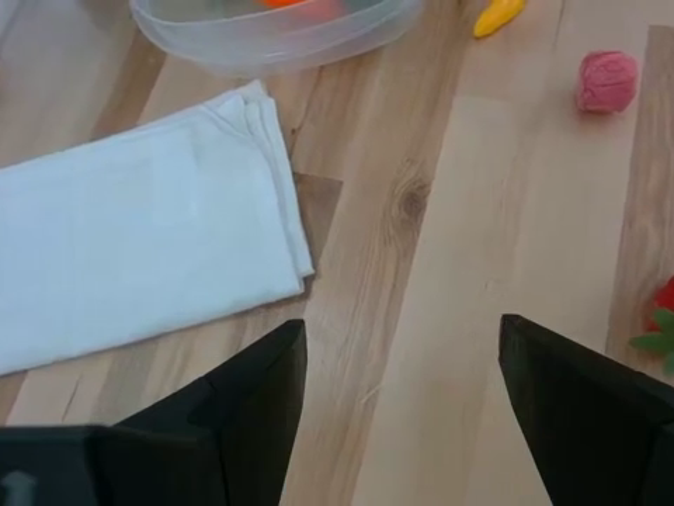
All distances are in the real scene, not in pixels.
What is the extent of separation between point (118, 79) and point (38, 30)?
8.5 centimetres

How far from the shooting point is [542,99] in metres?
0.230

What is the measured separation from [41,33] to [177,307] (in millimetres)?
234

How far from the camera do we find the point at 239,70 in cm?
25.0

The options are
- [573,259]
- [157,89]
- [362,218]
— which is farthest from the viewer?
[157,89]

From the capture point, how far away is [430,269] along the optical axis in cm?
21.7

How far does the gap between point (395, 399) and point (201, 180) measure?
0.491 ft

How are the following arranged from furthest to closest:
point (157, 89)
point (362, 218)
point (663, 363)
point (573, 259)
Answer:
point (157, 89) → point (362, 218) → point (573, 259) → point (663, 363)

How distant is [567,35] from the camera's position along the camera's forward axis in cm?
23.7

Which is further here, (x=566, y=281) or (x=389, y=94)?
(x=389, y=94)

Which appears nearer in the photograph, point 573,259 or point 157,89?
point 573,259

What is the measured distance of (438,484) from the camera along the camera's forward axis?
190mm

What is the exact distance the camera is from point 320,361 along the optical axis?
0.216 meters

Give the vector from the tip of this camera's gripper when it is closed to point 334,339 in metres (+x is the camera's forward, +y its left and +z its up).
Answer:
(0.109, 0.016, -0.021)

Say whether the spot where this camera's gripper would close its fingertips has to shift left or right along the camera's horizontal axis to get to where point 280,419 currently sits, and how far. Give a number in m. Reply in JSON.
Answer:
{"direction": "left", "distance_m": 0.026}

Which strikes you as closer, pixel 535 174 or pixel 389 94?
pixel 535 174

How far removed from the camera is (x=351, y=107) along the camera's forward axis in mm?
252

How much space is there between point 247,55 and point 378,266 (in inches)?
4.89

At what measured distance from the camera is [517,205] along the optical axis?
217 millimetres

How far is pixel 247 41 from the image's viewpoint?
22.6 cm

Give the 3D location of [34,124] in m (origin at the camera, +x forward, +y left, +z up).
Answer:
(0.297, 0.192, 0.082)

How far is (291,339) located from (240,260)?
5.50 inches

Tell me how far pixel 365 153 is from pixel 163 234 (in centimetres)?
11.5

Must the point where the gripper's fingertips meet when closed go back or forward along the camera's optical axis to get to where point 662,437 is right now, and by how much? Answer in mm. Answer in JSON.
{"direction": "back", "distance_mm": 55}

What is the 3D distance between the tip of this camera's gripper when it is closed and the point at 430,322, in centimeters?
10.6

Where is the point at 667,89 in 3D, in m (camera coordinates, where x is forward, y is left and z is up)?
(0.217, -0.164, 0.081)

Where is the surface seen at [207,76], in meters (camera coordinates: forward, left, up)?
(0.278, 0.078, 0.106)
